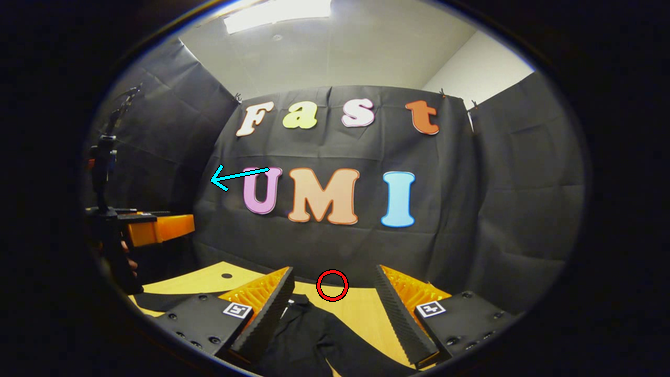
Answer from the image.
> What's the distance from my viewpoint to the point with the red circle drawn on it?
819 mm
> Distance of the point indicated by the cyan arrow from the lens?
1016 mm
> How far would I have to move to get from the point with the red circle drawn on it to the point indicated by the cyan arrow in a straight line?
1117 mm
